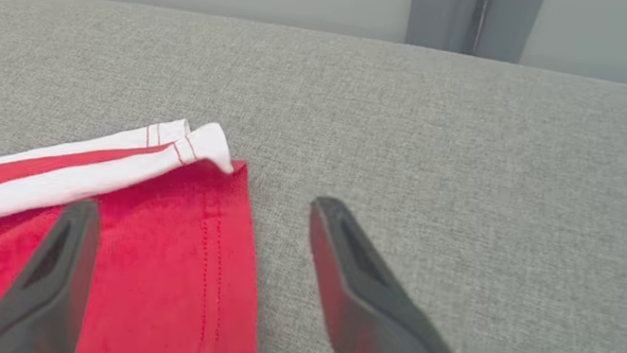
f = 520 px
Is distance camera to the spot at column 270, row 280 smaller than 11 centimetres? Return a boolean. False
Depth estimate for the spot at column 427, row 257, please. Tell me briefly. Around 23.2 centimetres.
The spot at column 605, row 196 is how far from the camera? Tell me briefly. I'd estimate 25.8 centimetres.
Along the viewing direction, how far away is the spot at column 473, row 5? Tell me briefly. The depth is 51.9 centimetres.
Distance between the spot at column 556, row 214 and the spot at column 270, row 280 please
Tell me briefly. Somewhere around 12.7 centimetres.
What is the depth value of the spot at column 611, row 305? Tell me briefly. 23.0 centimetres.
